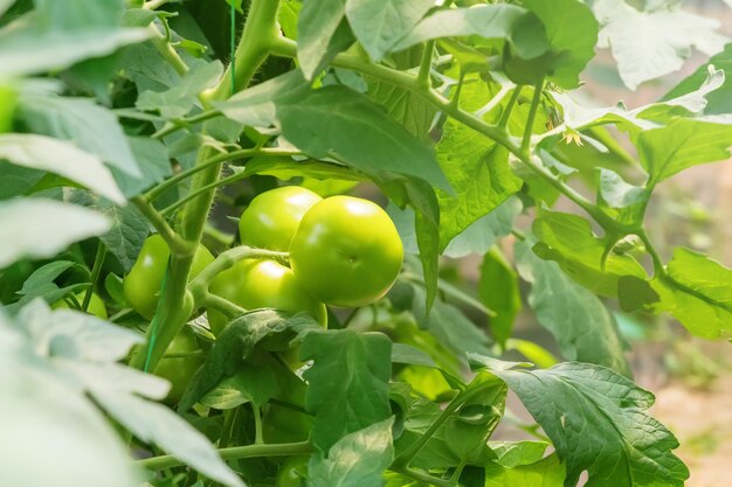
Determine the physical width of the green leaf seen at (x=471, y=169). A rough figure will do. My estimate is 5 cm.
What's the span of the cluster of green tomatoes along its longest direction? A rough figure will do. It measures roughly 16 cm.
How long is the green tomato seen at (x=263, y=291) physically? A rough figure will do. Somewhere around 7 cm.
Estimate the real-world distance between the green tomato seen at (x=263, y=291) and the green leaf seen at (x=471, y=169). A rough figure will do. Around 14 cm.
